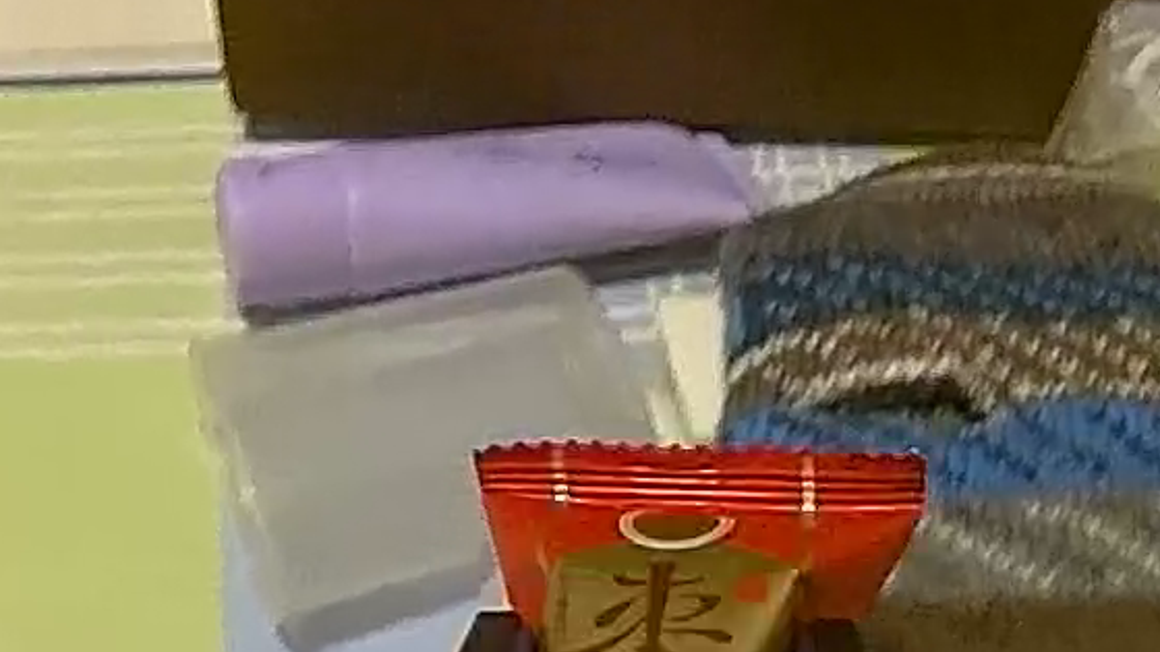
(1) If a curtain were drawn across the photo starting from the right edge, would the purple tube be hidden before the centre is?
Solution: no
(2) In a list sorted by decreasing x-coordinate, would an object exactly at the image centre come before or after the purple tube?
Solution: before
